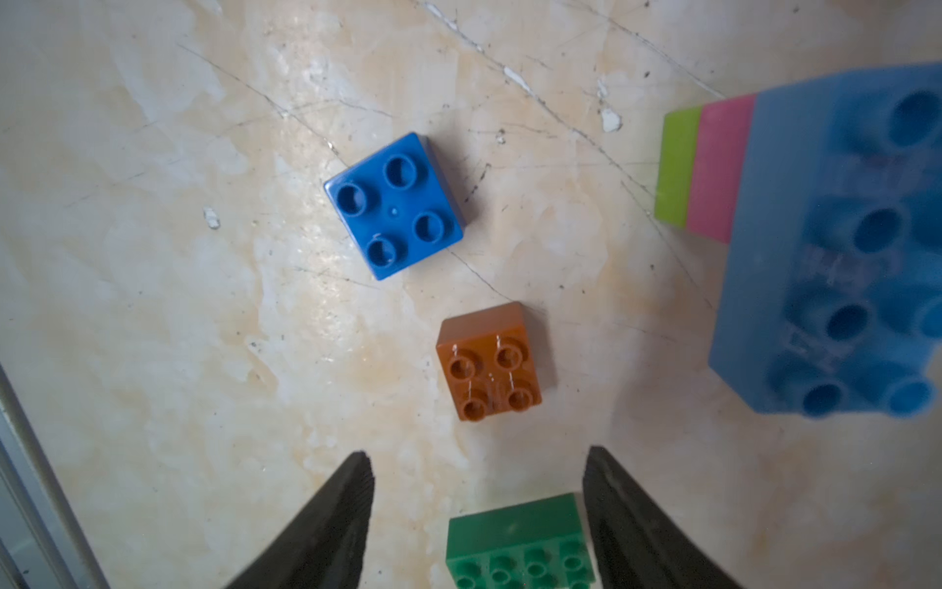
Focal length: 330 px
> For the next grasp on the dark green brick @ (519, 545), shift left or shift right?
Right.
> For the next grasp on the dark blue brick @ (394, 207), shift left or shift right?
Left.
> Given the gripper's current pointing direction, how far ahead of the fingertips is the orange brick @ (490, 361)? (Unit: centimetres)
3.2 centimetres.
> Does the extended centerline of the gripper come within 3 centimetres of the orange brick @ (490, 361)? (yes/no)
Yes.
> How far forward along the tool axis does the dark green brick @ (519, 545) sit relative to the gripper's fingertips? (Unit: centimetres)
2.2 centimetres.
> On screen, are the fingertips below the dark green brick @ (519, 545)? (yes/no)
No.
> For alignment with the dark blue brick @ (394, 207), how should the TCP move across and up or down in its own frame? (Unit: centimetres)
2.5 centimetres left / 6.4 centimetres up.
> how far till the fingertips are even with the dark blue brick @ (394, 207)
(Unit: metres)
0.038 metres.
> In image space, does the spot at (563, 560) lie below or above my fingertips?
Below.
